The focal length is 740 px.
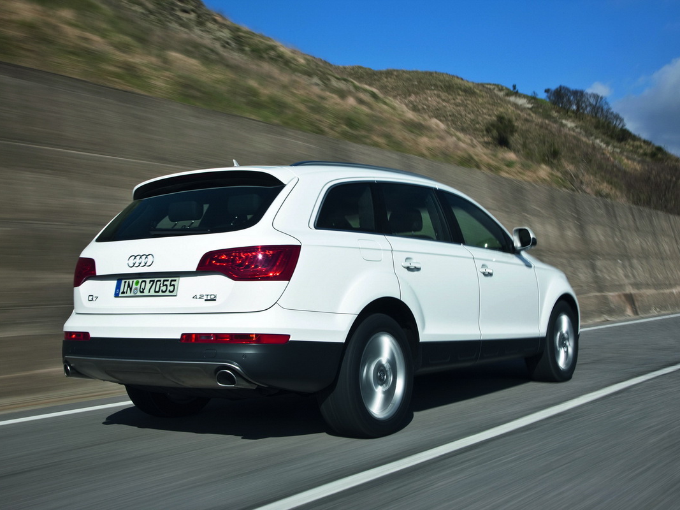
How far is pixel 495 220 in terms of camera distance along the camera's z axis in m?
7.16

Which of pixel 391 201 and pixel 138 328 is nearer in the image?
pixel 138 328

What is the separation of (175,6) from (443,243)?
58.7 ft

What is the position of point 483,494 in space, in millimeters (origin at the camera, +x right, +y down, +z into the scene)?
(735, 1226, 3797)

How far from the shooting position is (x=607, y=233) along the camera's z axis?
22.2 metres

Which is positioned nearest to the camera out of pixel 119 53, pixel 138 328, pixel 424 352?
pixel 138 328

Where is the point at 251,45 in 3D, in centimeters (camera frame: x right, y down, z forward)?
(-269, -636, 2252)

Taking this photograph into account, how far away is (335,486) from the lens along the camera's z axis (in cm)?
394

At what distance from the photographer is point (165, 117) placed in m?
9.91

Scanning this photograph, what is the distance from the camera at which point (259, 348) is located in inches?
171

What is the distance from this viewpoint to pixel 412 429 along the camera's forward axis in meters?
5.42

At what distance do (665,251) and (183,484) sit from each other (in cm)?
2421

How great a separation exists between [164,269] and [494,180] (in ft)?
48.5

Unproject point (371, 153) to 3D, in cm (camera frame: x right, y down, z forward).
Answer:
(63, -202, 1483)

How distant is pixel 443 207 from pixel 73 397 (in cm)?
396

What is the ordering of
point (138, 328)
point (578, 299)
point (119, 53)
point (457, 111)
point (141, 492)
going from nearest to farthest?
point (141, 492)
point (138, 328)
point (119, 53)
point (578, 299)
point (457, 111)

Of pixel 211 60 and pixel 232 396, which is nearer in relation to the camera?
pixel 232 396

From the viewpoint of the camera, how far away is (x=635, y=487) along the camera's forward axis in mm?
3933

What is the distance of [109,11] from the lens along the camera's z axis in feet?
53.5

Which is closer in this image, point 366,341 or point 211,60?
point 366,341

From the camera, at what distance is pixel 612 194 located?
128ft

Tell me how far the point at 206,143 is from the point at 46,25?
492 centimetres

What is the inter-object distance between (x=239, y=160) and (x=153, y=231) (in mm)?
6392
